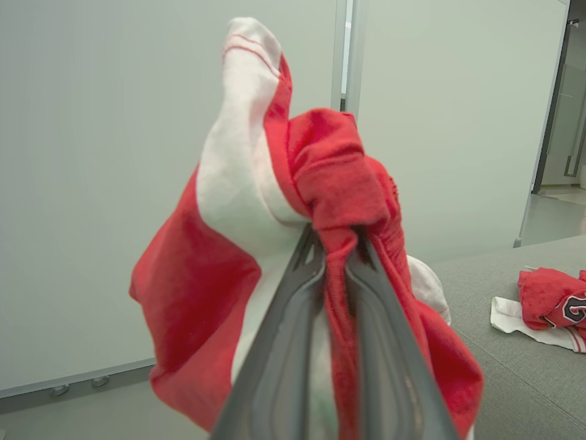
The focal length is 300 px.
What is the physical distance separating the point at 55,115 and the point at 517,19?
4.559 ft

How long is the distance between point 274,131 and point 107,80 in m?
0.65

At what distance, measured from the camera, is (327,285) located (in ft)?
0.25

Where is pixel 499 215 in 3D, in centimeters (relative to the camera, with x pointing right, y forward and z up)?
(88.4, 117.2, 1.9)

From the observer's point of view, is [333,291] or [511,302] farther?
[511,302]

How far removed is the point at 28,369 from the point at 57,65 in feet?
2.07

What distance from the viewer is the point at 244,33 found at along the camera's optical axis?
9.9 cm

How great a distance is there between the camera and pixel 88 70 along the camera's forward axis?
575 mm

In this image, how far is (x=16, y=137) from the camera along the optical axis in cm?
56.6

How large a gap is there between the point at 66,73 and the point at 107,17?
128mm

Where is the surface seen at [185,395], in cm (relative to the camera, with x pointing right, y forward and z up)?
(-3.8, 11.1, -6.2)

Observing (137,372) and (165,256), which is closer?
(165,256)

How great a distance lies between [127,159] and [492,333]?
0.76 meters

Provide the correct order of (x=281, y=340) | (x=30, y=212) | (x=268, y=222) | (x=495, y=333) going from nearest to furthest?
(x=281, y=340) → (x=268, y=222) → (x=495, y=333) → (x=30, y=212)

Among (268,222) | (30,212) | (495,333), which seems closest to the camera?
(268,222)

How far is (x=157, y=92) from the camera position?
0.63 meters

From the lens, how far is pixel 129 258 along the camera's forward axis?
2.281 ft

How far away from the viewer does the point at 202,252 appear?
3.75 inches

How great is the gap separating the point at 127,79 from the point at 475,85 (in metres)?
1.02

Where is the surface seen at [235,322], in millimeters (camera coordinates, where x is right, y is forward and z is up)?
(-18, 100, -33)

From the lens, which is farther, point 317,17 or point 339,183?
point 317,17

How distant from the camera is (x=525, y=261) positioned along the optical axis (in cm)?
66.6

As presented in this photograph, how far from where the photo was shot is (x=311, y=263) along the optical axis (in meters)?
0.08
